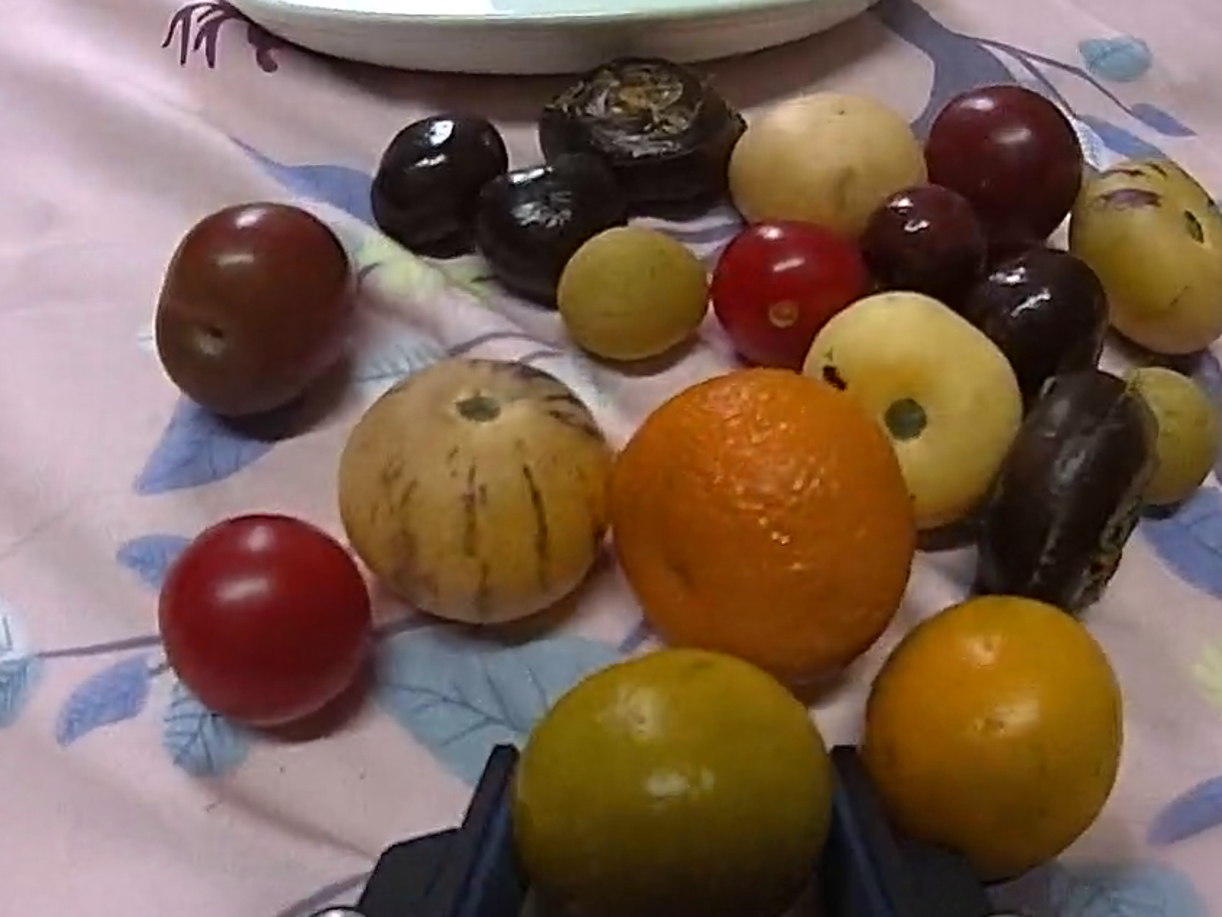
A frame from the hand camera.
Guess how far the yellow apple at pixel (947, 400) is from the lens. Looking through the camera, the yellow apple at pixel (947, 400) is about 0.133 metres away.
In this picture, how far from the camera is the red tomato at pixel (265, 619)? The red tomato at pixel (265, 619) has a depth from the camera of 0.114 metres.
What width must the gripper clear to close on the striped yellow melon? The real width of the striped yellow melon is roughly 0.039 metres.
